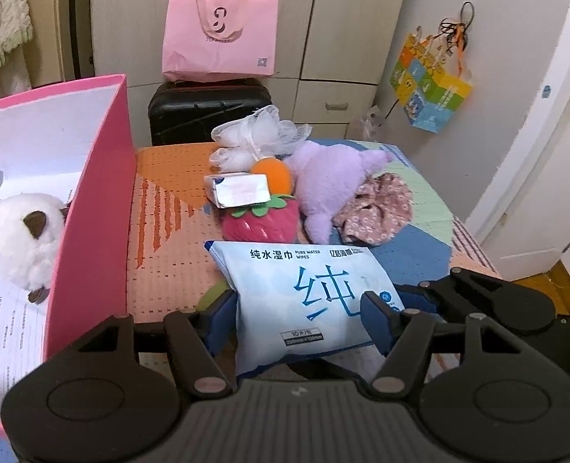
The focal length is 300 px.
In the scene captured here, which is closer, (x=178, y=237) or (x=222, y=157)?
(x=178, y=237)

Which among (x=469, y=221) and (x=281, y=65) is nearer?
(x=469, y=221)

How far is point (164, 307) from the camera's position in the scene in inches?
8.27

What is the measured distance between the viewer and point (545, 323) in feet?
0.372

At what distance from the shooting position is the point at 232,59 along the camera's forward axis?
0.740 m

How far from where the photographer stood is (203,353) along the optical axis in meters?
0.077

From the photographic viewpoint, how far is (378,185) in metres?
0.303

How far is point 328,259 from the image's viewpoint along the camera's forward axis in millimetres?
190

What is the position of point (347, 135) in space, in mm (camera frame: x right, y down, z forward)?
(268, -411, 1240)

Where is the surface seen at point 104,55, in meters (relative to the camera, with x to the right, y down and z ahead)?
(-0.571, -0.543, 0.706)

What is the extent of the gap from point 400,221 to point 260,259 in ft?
0.514

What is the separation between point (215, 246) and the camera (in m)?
0.162

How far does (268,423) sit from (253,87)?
0.917 m

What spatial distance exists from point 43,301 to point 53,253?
4.6 cm

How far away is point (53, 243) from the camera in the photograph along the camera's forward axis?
0.566 ft

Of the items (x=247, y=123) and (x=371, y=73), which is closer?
(x=247, y=123)

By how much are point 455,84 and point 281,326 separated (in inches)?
31.74
